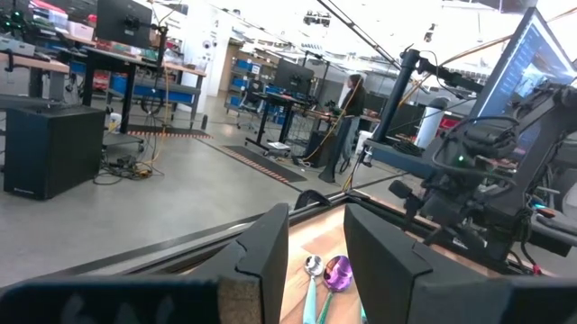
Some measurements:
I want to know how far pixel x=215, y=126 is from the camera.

Pixel x=215, y=126 sits about 591 centimeters away.

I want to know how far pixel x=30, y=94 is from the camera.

Pixel x=30, y=94 sits about 238 centimeters away.

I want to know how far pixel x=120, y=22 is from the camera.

Pixel x=120, y=22 sits about 271 centimeters away.

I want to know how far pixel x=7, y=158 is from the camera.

Pixel x=7, y=158 sits about 191 centimeters away.

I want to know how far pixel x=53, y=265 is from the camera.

Pixel x=53, y=265 sits about 149 centimeters away.

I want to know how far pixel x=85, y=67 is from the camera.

Pixel x=85, y=67 sits about 288 centimeters away.

